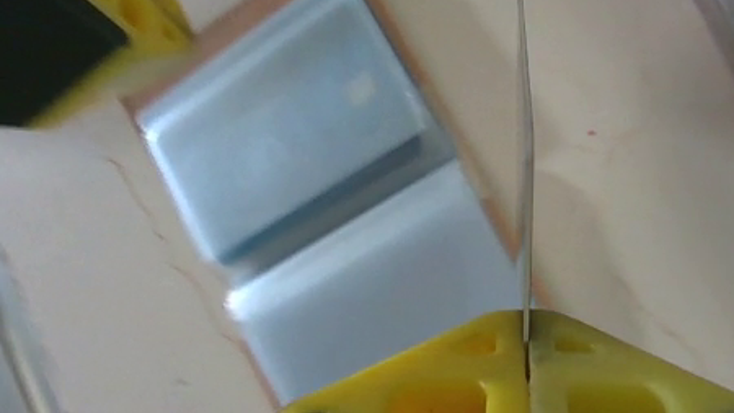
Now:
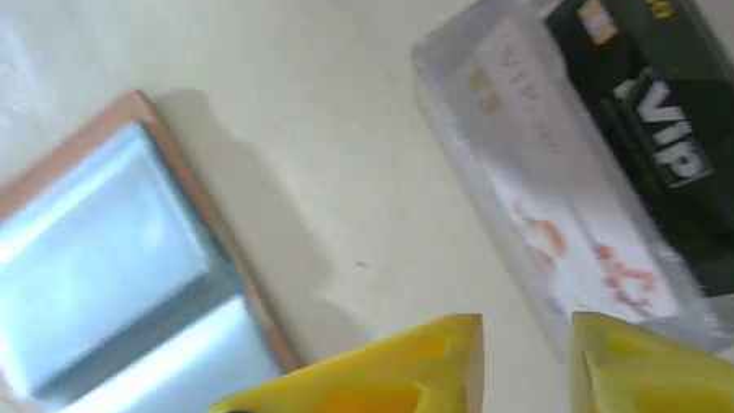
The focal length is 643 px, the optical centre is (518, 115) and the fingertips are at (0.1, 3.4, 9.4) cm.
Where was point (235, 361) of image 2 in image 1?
[450, 233]
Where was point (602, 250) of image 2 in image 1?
out of view
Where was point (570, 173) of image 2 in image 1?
out of view
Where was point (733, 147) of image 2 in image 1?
out of view
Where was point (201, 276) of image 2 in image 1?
[414, 138]
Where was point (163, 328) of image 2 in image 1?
[368, 195]
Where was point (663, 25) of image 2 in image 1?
out of view
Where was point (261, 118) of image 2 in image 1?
out of view
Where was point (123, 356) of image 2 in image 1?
[322, 223]
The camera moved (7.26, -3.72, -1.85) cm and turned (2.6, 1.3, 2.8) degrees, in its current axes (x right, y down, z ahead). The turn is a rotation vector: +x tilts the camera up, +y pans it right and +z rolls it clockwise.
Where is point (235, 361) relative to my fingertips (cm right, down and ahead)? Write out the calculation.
In image 1: (450, 233)
Lens distortion: small
Corrected for the turn = (450, 233) rotated by (-2.6, -1.3, -2.8) degrees = (441, 267)
Parallax in x = 441 - 235 = 206 px
Pixels from centre = 441 - 518 = -77 px
Depth = (focal length × move right - pixels from centre × move ahead) / parallax = (643 × 7.26 - (-77) × (-1.85)) / 206 = (4668.18 - 142.45) / 206 = 4525.73 / 206 = 22.0 cm
Right of the camera = (x - centre x) × depth / focal length = (235 - 518) × 22.0 / 643 = -9.7 cm
Down from the camera = (y - centre y) × depth / focal length = (361 - 115) × 22.0 / 643 = 8.4 cm
From the fingertips = (right, down, depth) - fingertips = (-9.7, 8.4, 22.0) - (0.1, 3.4, 9.4) = (-9.8, 5.0, 12.6) cm
Would closing now pinch that exact spot? no
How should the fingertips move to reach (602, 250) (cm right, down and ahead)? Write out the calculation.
In image 1: out of view, so can't triangulate
Estimated depth ≈ 16.8 cm
Right of the camera = (x - centre x) × depth / focal length = (602 - 518) × 16.8 / 643 = 2.2 cm
Down from the camera = (y - centre y) × depth / focal length = (250 - 115) × 16.8 / 643 = 3.5 cm
From the fingertips = (right, down, depth) - fingertips = (2.2, 3.5, 16.8) - (0.1, 3.4, 9.4) = (2.1, 0.1, 7.4) cm
Would closing now pinch that exact spot? no
